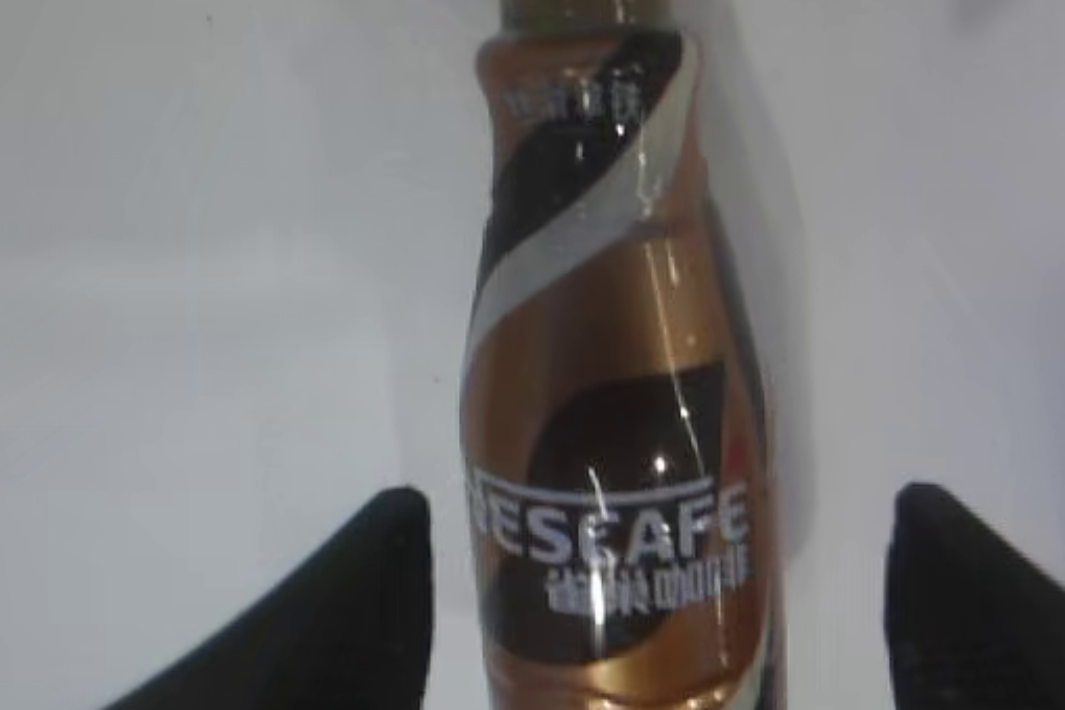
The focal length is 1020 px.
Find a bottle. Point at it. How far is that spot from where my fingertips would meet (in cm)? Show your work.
Where the fingertips would meet: at (661, 560), depth ≈ 12.0 cm
Bottle: at (610, 347), depth ≈ 16.1 cm
Forward = object depth − fingertip depth = 16.1 − 12.0 = 4.1 cm
Right of the fingertips ≈ -0.7 cm
Down from the fingertips ≈ -2.3 cm
Total distance = √(forward² + right² + down²) = √(4.1² + (-0.7)² + (-2.3)²) = 4.8 cm
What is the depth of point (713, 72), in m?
0.195
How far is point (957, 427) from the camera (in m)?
0.219
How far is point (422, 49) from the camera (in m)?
0.196
